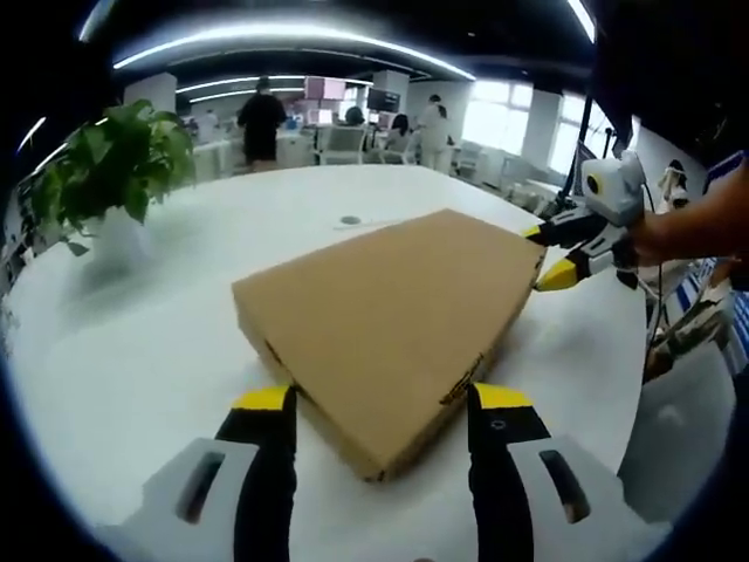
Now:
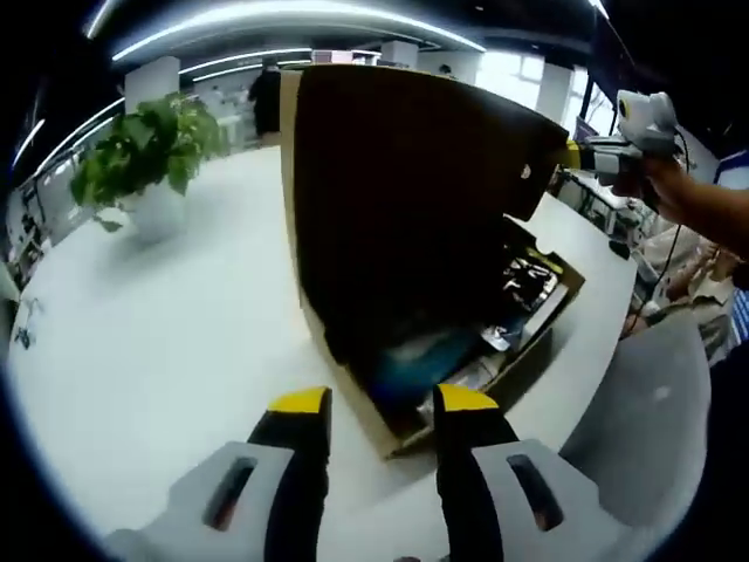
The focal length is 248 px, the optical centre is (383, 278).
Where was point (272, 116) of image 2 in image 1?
[262, 143]
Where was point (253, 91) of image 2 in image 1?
[243, 116]
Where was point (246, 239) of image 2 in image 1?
[210, 281]
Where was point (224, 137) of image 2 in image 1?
[213, 162]
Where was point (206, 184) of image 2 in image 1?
[182, 210]
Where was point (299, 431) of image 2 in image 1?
on the gripper
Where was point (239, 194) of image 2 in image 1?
[212, 225]
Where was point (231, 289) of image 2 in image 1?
[186, 348]
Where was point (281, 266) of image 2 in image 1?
hidden
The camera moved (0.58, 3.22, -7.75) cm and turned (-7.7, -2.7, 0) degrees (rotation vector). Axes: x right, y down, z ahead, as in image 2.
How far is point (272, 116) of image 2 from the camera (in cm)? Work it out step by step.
Match in image 1: (262, 143)
Lens distortion: too large to triangulate
Depth by eye ~ 201.7 cm
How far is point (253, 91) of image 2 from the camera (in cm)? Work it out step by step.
Match in image 1: (243, 116)
Lens distortion: too large to triangulate
Depth by eye ~ 171.6 cm
